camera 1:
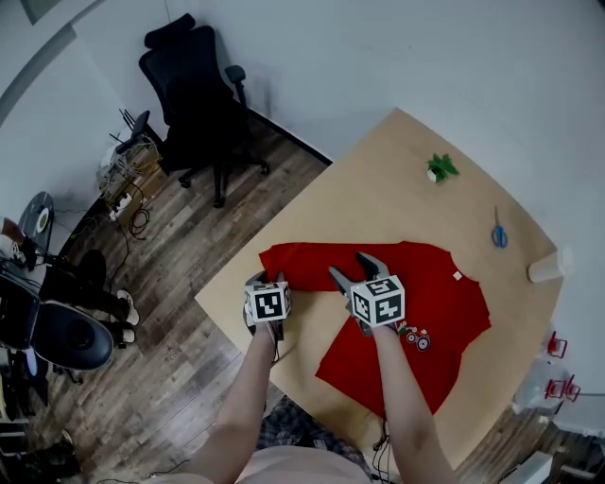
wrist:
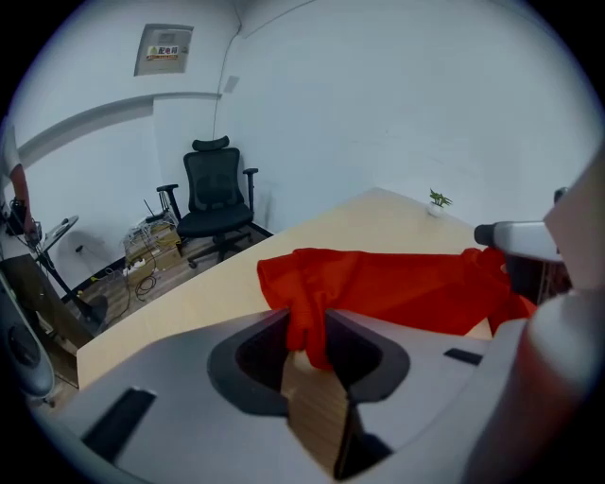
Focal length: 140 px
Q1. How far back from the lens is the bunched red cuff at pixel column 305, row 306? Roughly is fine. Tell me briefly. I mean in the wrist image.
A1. Maybe 114 millimeters.

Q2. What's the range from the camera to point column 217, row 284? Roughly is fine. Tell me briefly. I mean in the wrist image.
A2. Its depth is about 133 millimeters.

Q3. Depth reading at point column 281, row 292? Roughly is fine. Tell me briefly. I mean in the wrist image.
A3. That's 126 millimeters.

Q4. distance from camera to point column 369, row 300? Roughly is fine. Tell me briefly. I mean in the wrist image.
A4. Around 141 millimeters.

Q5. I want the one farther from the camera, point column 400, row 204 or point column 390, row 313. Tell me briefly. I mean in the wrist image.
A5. Looks like point column 400, row 204.

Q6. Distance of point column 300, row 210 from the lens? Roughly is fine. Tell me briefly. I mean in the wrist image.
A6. About 1084 millimeters from the camera.

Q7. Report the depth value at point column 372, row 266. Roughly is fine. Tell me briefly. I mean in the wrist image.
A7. Looks like 169 millimeters.

